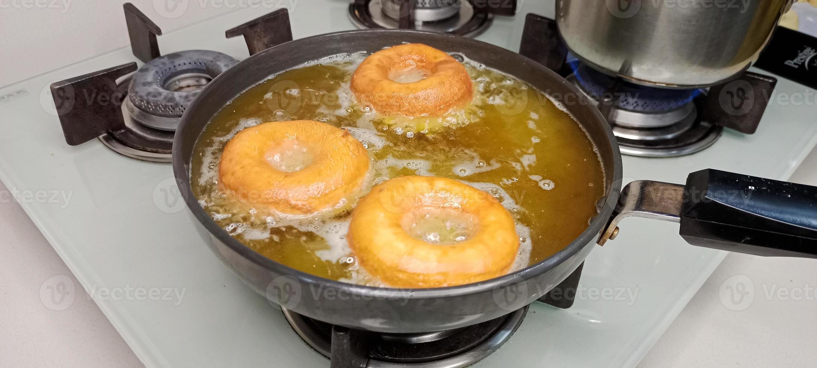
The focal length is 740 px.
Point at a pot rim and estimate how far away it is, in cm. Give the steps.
Pixel: (388, 290)
Opposite edges: (175, 179), (617, 199)
Size in pixels = √((617 − 175)² + (199 − 179)²) = 442 px
Physical size ≈ 21.7 cm
Depth = focal length × physical size / size in pixels = 740 × 21.7 / 442 = 36.3 cm
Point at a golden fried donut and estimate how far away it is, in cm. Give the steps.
Pixel: (426, 247)
Opposite edges: (350, 227), (518, 240)
Size in pixels = √((518 − 350)² + (240 − 227)²) = 169 px
Physical size ≈ 9.2 cm
Depth = focal length × physical size / size in pixels = 740 × 9.2 / 169 = 40.3 cm
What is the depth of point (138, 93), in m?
0.58
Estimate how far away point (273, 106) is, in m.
0.52
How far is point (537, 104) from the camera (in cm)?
53.1
